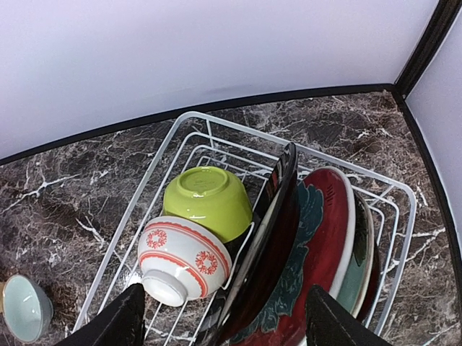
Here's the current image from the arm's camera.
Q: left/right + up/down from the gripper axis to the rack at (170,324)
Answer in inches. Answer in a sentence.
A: It's 3.1 inches to the left and 9.6 inches down in the gripper's frame.
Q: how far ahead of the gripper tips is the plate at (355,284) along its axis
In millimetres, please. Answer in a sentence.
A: The approach depth from the fingertips to the plate at (355,284) is about 28 millimetres.
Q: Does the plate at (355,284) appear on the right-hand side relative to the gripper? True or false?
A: True.
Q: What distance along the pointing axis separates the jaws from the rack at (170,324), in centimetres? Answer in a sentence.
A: The forward offset of the rack at (170,324) from the gripper's fingertips along the gripper's pointing direction is 12.1 centimetres.
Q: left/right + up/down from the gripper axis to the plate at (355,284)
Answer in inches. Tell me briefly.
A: It's 3.3 inches to the right and 1.4 inches down.
